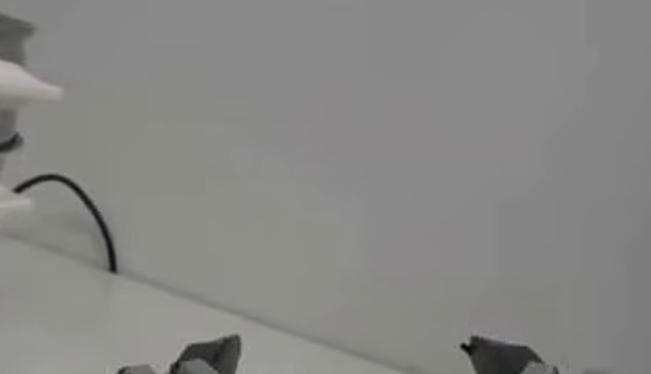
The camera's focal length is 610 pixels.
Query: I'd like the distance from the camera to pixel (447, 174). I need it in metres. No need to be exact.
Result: Approximately 0.51 m
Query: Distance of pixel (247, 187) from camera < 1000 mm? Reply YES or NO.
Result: YES
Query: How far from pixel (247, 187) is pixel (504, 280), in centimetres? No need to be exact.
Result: Approximately 24 cm
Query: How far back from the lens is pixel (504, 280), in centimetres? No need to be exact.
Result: Approximately 50 cm
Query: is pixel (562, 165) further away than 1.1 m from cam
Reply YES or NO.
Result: NO
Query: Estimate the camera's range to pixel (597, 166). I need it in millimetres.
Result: Approximately 472 mm
